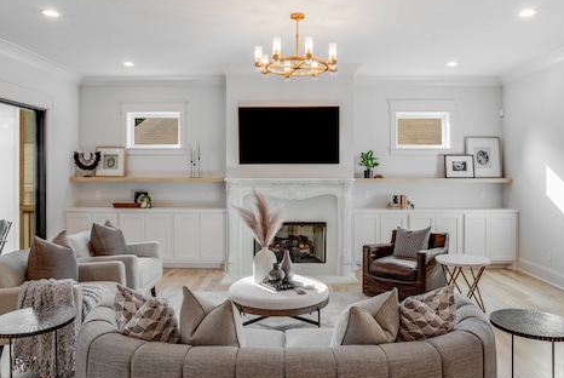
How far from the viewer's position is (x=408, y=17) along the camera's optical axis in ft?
12.0

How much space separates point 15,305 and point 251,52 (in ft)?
11.0

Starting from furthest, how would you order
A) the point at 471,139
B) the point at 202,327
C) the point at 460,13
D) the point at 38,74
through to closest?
the point at 471,139
the point at 38,74
the point at 460,13
the point at 202,327

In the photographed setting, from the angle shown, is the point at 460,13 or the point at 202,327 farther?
the point at 460,13

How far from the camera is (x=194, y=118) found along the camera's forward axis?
621 cm

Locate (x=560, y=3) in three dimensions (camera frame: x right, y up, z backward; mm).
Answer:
(2240, 1492, -3298)

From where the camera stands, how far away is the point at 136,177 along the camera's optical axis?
608cm

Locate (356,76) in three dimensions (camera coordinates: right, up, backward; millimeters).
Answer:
(1077, 1622, -6046)

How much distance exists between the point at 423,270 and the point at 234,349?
2824mm

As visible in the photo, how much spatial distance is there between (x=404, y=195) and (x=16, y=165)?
16.4ft

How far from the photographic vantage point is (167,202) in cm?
630

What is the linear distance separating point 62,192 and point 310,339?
15.5 ft

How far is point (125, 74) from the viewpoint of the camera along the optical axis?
5.98m

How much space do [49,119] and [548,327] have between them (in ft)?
18.8

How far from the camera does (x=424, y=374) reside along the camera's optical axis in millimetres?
1691

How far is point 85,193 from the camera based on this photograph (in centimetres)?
633

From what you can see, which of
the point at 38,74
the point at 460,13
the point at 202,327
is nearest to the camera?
the point at 202,327

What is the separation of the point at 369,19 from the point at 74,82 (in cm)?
444

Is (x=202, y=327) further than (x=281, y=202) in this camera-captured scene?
No

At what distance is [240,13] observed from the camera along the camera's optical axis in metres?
3.55

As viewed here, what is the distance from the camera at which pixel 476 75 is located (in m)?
5.94

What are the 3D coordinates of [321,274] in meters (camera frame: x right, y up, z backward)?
(0.52, -1.12, -5.66)

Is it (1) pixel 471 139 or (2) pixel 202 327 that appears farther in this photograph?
(1) pixel 471 139
